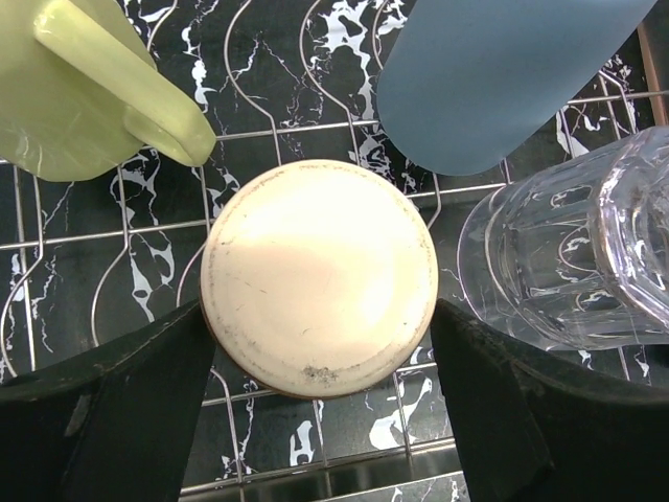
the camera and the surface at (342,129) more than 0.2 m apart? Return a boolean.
True
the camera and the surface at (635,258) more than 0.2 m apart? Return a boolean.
False
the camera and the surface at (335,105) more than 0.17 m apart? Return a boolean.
True
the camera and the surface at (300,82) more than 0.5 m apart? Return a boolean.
False
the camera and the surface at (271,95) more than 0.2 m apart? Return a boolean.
True
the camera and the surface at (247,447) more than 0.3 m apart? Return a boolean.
False
